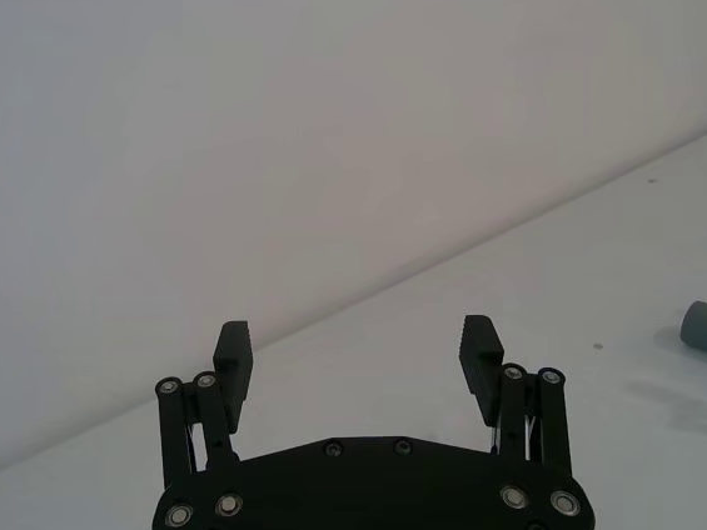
[request] In this picture, how far from the camera is the point at (190, 68)?
[reply] About 30.4 centimeters
[request] camera to the point at (483, 85) distance pls
[reply] About 44.5 centimeters
[request] distance from camera to the point at (198, 33)?
[reply] About 30.0 centimeters
